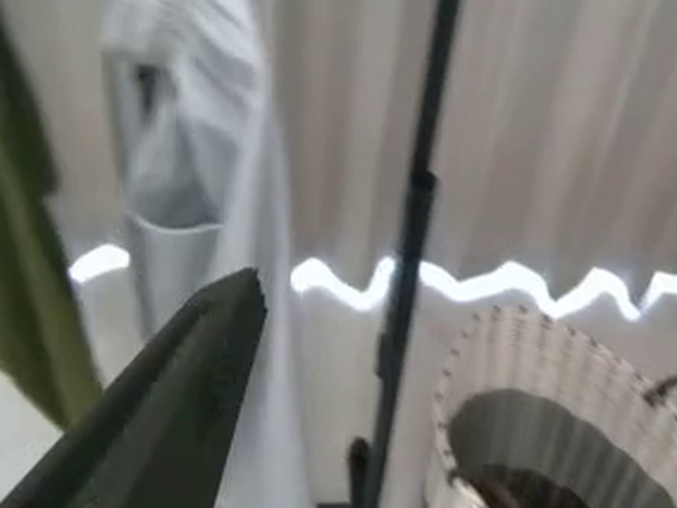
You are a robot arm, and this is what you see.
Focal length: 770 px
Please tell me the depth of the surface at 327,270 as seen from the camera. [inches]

~65.6 in

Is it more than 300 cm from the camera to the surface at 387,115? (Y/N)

N

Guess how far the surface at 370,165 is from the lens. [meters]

~1.509 m

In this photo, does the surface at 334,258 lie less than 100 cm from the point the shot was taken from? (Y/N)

N

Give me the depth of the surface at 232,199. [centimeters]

~53.1 cm

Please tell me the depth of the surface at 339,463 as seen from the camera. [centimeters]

~134.2 cm

